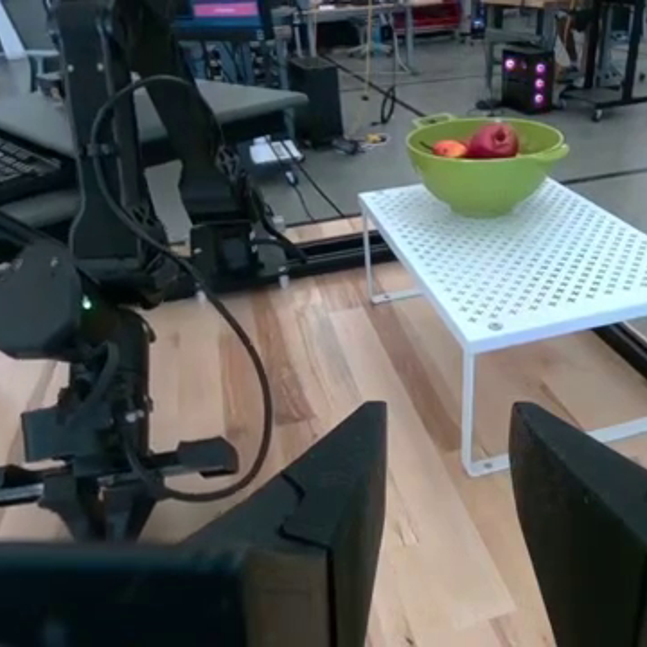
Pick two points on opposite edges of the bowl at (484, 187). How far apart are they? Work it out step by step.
Physical size ≈ 12.5 cm
Edges: (412, 162), (548, 171)
Size in the image = sqrt((548 - 412)^2 + (171 - 162)^2) = 136 px
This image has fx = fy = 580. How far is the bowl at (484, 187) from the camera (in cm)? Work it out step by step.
Depth = focal length * physical size / size in the image = 580 * 12.5 / 136 = 53.3 cm
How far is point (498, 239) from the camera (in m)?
0.537
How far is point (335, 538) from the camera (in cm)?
6.0
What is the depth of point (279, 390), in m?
0.582
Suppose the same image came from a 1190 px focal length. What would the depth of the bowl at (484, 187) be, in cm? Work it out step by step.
Depth = focal length * physical size / size in the image = 1190 * 12.5 / 136 = 109.4 cm
